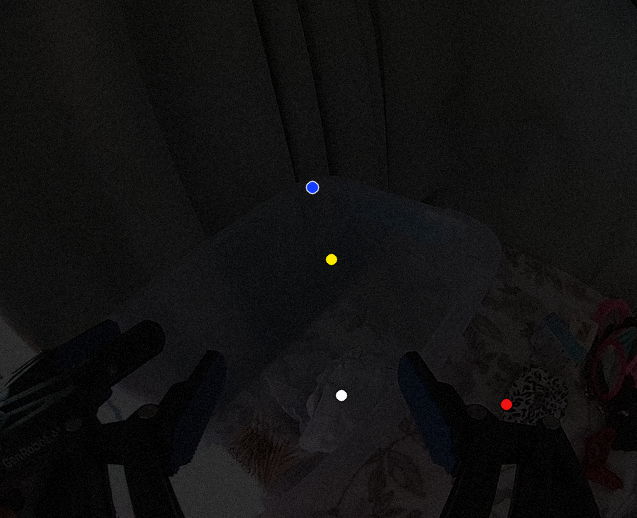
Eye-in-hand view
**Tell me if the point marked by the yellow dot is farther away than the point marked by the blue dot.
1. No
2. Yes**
2

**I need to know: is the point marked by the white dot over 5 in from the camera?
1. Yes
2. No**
1

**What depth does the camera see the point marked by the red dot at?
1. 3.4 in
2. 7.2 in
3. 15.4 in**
2

